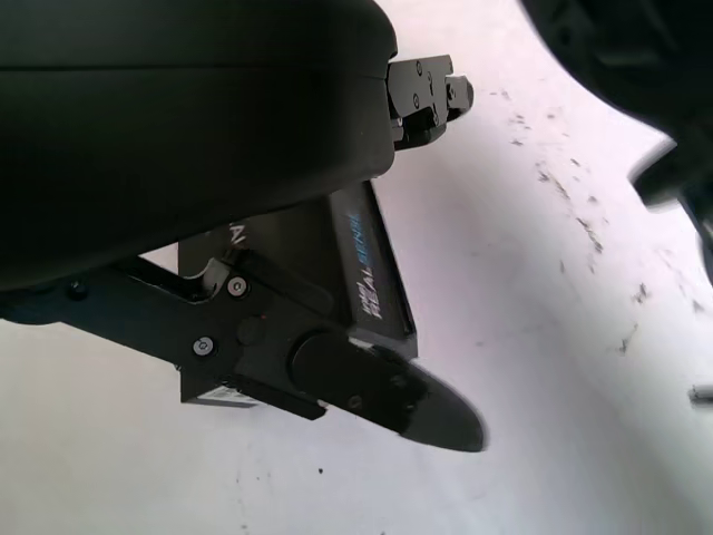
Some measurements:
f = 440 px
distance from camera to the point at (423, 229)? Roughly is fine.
Maybe 25 cm.
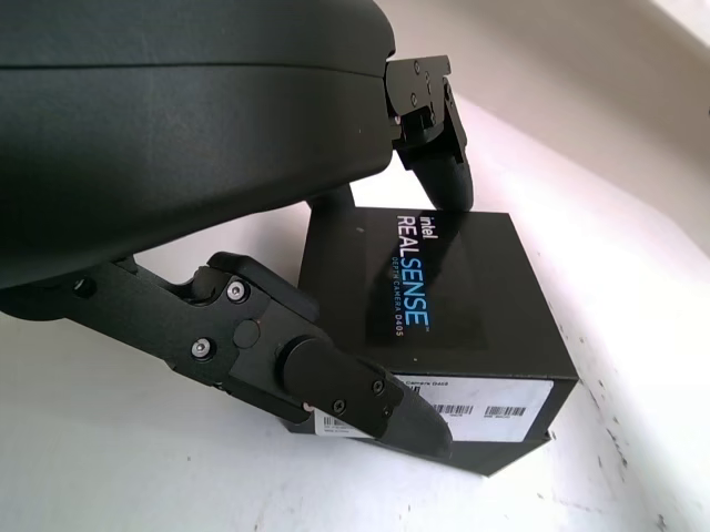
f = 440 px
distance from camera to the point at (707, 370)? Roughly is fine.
Maybe 41 cm.
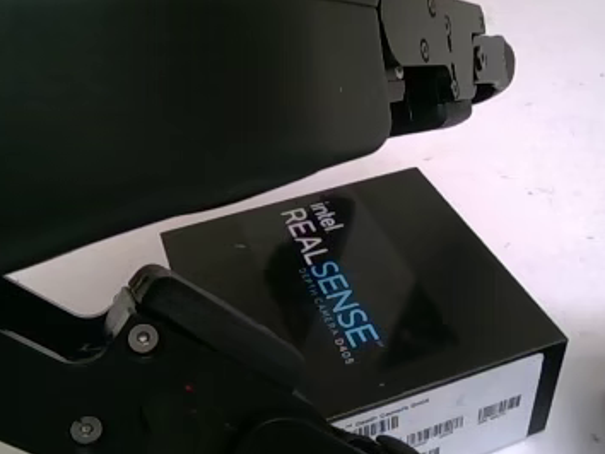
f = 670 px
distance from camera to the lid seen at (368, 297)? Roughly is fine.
Maybe 17 cm.
